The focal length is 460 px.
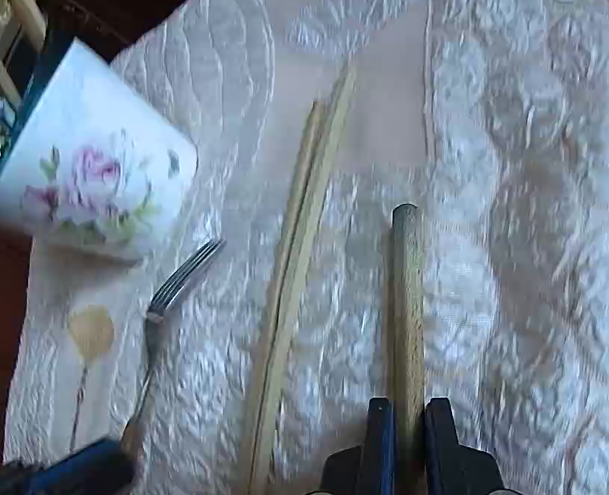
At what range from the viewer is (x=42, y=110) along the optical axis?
0.195m

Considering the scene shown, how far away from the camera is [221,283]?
20.7 cm

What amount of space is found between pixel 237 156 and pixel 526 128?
15.3 cm

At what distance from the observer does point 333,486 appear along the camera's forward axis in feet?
0.279

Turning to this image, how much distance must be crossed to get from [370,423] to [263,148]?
0.522ft

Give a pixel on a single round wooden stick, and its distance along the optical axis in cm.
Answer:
(404, 290), 13.8 cm

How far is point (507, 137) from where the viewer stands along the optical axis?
0.456ft

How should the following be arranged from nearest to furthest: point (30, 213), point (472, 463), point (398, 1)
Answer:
1. point (472, 463)
2. point (398, 1)
3. point (30, 213)

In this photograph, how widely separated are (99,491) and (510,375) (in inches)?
6.95

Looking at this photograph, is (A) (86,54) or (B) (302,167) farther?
(A) (86,54)

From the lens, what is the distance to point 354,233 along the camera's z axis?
165 millimetres

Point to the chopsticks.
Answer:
(298, 244)

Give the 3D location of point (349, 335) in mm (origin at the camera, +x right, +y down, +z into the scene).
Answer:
(14, 29, 147)

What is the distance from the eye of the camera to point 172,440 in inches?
7.44

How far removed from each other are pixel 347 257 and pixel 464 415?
0.071m

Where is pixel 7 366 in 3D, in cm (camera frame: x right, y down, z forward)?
(-84.6, 29.2, 105.8)

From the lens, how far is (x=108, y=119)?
0.229 metres

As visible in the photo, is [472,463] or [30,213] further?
[30,213]

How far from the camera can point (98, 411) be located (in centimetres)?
24.7
